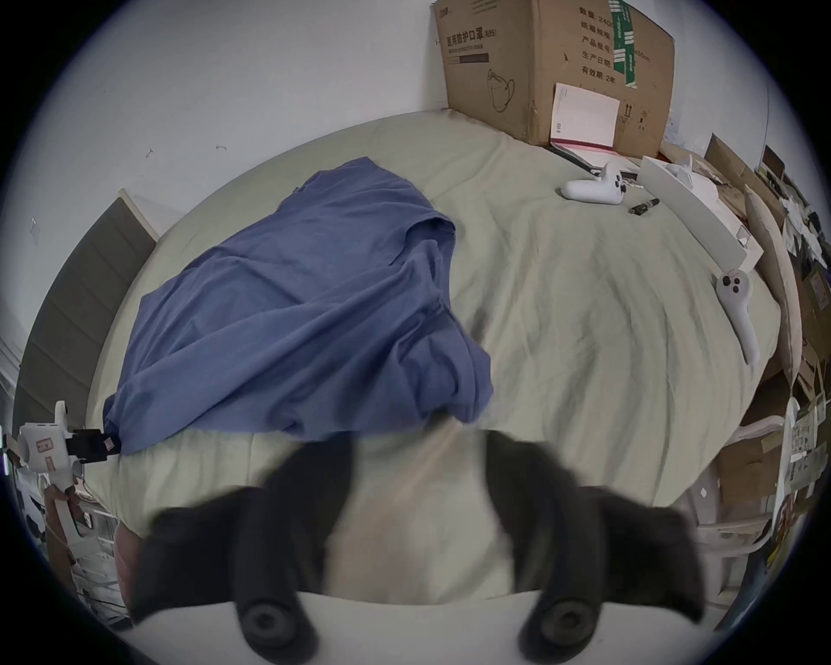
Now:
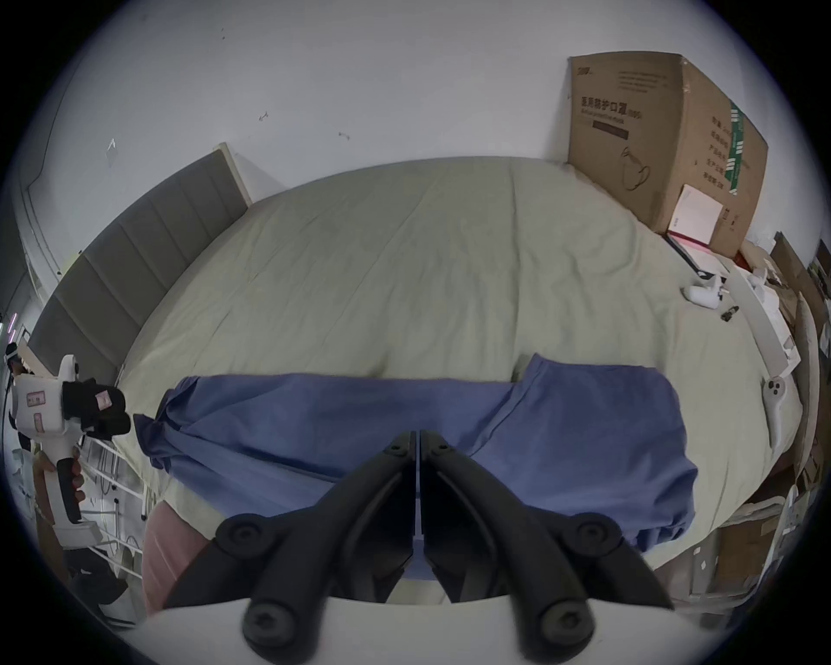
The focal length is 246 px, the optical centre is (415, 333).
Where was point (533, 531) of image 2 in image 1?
on the gripper
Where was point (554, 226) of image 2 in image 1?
[392, 167]
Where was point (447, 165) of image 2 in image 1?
[315, 145]
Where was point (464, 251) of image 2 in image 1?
[285, 225]
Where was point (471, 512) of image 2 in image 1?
on the gripper
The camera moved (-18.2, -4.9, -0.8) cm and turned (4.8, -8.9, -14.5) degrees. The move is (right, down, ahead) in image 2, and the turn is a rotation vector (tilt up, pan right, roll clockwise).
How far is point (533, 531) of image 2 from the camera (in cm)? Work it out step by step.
Same point in image 1: it moves with the camera, so can't triangulate
Estimated depth ≈ 4.2 cm
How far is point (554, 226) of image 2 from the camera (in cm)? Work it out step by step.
Same point in image 1: (392, 167)
Lens distortion: too large to triangulate
Estimated depth ≈ 40.0 cm
